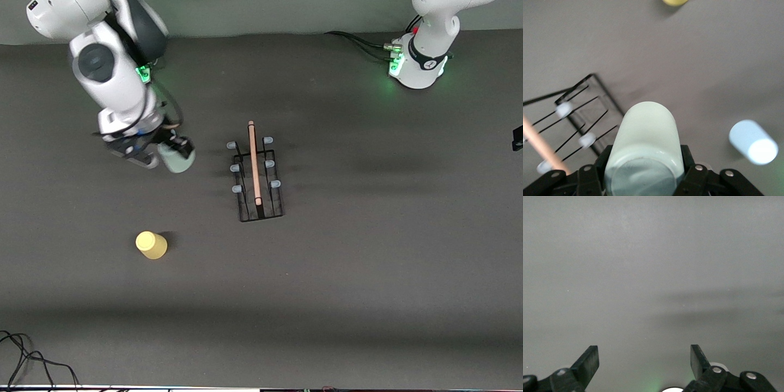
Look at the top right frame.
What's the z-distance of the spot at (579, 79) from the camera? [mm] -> The camera sees the spot at (579, 79) at a depth of 392 mm.
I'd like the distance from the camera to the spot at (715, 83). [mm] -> The distance from the camera to the spot at (715, 83) comes out to 374 mm.
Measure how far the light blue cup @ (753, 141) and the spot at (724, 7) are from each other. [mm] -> Measured in 3D, the distance from the light blue cup @ (753, 141) to the spot at (724, 7) is 288 mm.
